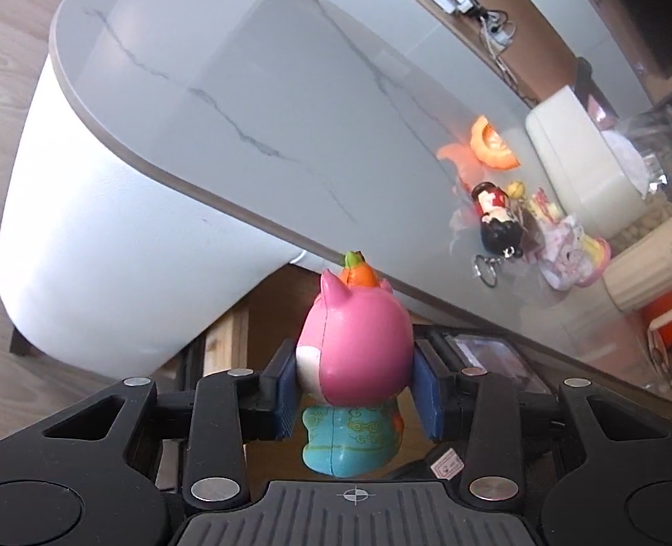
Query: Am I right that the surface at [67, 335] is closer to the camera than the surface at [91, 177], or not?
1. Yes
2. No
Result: 2. No
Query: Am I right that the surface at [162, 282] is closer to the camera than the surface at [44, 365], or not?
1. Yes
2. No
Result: 1. Yes
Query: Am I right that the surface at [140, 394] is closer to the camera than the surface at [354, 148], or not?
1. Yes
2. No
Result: 1. Yes
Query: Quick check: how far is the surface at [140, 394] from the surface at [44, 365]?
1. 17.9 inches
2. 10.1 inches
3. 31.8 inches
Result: 1. 17.9 inches
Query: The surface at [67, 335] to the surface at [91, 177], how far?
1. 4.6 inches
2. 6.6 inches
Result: 2. 6.6 inches
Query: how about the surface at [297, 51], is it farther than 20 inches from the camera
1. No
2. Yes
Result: 1. No
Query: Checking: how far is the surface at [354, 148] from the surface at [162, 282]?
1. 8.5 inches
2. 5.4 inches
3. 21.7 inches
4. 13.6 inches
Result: 2. 5.4 inches
